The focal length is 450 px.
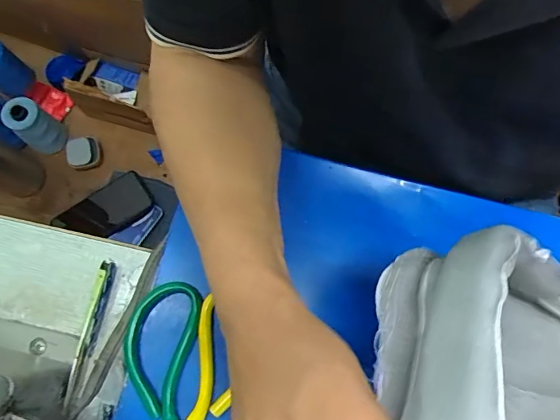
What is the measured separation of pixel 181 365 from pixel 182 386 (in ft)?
0.050

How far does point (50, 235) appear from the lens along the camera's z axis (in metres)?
0.402

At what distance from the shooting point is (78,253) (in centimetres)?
40.3

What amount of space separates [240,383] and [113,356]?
0.581 ft

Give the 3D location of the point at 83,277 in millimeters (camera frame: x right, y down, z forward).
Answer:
(-173, 59, 395)

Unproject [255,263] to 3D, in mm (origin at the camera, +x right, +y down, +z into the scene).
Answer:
(-13, 27, 232)

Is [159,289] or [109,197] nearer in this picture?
[159,289]

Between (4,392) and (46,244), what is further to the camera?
(46,244)

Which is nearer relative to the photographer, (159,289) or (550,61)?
(550,61)

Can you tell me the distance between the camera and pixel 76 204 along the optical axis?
793mm

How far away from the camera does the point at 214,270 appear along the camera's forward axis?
246mm

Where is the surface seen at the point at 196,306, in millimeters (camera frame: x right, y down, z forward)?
(-67, 77, 357)

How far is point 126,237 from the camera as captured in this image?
781 mm

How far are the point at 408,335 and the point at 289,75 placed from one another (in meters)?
0.201

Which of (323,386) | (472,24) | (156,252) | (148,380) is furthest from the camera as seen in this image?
(156,252)

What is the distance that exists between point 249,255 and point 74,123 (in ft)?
2.157

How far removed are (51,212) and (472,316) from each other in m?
0.747

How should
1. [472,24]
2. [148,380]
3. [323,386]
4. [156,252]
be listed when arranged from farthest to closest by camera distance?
[156,252]
[148,380]
[472,24]
[323,386]

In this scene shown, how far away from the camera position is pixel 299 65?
33.1cm

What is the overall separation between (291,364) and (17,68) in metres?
0.750

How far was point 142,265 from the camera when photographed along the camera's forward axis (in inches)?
15.67

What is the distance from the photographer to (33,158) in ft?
2.888

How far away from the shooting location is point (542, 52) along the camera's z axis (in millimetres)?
238
